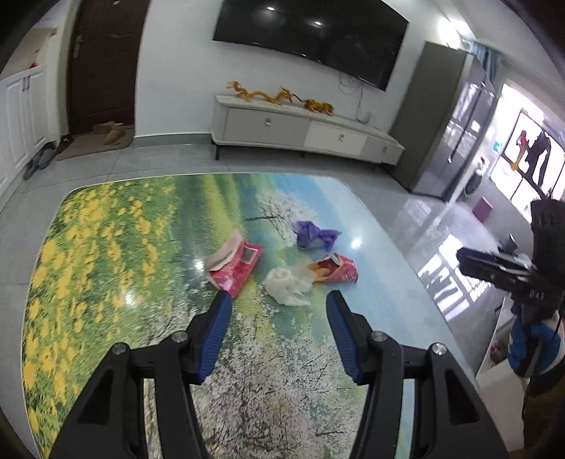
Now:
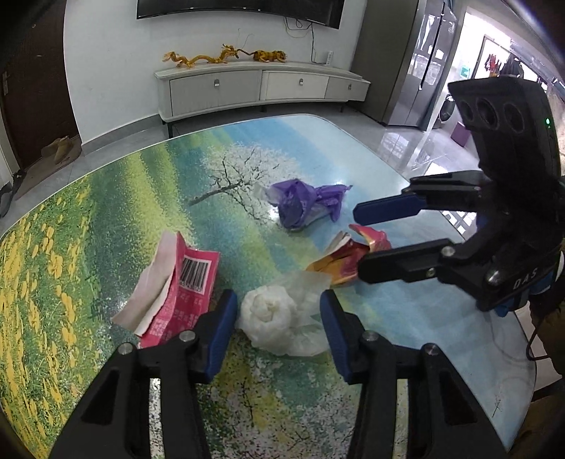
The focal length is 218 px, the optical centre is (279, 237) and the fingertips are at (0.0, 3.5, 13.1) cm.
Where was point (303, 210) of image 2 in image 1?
[310, 238]
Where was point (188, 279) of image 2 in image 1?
[244, 255]
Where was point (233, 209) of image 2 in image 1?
[271, 230]
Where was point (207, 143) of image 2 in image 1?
[260, 184]
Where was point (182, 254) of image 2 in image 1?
[244, 242]
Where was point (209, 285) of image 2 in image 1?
[254, 261]
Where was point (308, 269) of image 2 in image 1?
[304, 268]
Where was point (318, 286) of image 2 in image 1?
[308, 278]
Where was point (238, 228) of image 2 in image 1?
[273, 240]
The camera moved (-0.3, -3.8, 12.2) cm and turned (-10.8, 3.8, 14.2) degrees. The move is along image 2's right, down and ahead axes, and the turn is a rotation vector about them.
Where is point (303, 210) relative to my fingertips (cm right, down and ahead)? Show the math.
Same point in image 1: (310, 238)
Lens distortion: small
Corrected for the turn = (310, 238) rotated by (10.8, -3.8, -14.2) degrees = (290, 191)
Disparity in y = 191 − 210 = -19 px
Pixels from centre = 191 − 237 = -46 px
Depth = (focal length × move down − pixels from centre × move ahead) ÷ disparity = (218 × (-3.8) − (-46) × 12.2) ÷ (-19) = (-828.4 − (-561.2)) ÷ (-19) = -267.2 ÷ (-19) = 14.1 cm
Right of the camera = (x − centre x) × depth ÷ focal length = (303 − 279) × 14.1 ÷ 218 = 1.6 cm
Down from the camera = (y − centre y) × depth ÷ focal length = (210 − 237) × 14.1 ÷ 218 = -1.7 cm
Offset = (right, down, depth) − fingertips = (1.6, -1.7, 14.1) − (0.0, 3.5, 13.1) = (1.6, -5.2, 1.0) cm
Would the fingertips close on that exact spot? no
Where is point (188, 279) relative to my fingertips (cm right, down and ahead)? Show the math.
Same point in image 1: (244, 255)
Lens distortion: small
Corrected for the turn = (244, 255) rotated by (10.8, -3.8, -14.2) degrees = (230, 224)
Disparity in y = 224 − 279 = -55 px
Pixels from centre = 224 − 237 = -13 px
Depth = (focal length × move down − pixels from centre × move ahead) ÷ disparity = (218 × (-3.8) − (-13) × 12.2) ÷ (-55) = (-828.4 − (-158.6)) ÷ (-55) = -669.8 ÷ (-55) = 12.2 cm
Right of the camera ≈ -5.5 cm
Down from the camera ≈ 2.5 cm
Offset = (right, down, depth) − fingertips = (-5.5, 2.5, 12.2) − (0.0, 3.5, 13.1) = (-5.5, -1.0, -0.9) cm
Would the fingertips close on that exact spot? no
